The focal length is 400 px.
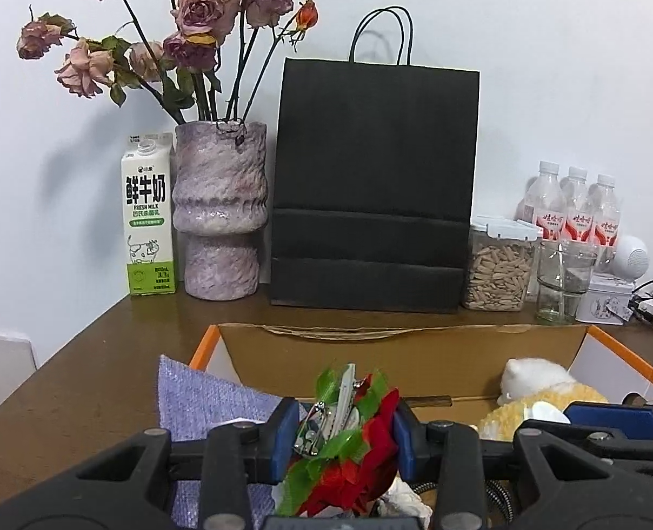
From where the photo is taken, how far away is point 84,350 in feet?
1.254

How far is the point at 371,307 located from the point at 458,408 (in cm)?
23.9

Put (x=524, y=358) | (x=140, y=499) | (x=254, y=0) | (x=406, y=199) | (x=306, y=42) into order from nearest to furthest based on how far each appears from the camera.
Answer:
(x=140, y=499), (x=524, y=358), (x=254, y=0), (x=406, y=199), (x=306, y=42)

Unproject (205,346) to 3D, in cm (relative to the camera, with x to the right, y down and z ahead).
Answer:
(-8.0, 5.2, 25.5)

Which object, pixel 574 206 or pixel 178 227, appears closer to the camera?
pixel 178 227

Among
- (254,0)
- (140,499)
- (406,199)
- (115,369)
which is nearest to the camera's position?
(140,499)

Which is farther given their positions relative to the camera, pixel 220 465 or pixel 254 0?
pixel 254 0

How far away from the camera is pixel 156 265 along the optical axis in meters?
0.554

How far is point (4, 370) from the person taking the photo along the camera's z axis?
718mm

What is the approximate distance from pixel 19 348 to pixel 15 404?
0.597 meters

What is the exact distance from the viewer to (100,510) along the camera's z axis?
0.052 metres

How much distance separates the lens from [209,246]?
20.90 inches

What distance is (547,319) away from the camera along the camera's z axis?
0.512 meters

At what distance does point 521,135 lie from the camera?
0.581 metres

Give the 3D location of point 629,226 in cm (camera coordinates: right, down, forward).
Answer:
(57.0, -9.0, 60.7)

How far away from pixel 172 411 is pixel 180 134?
419mm

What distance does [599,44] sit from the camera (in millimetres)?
522

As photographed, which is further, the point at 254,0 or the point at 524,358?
the point at 254,0

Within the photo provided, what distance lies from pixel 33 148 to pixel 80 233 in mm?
209

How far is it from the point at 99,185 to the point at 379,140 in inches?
18.98

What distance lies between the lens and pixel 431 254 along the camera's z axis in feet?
1.698

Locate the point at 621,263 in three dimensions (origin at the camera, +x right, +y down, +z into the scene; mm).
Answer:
(511, -17, 566)

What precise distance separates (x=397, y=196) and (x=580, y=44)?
1.534 ft
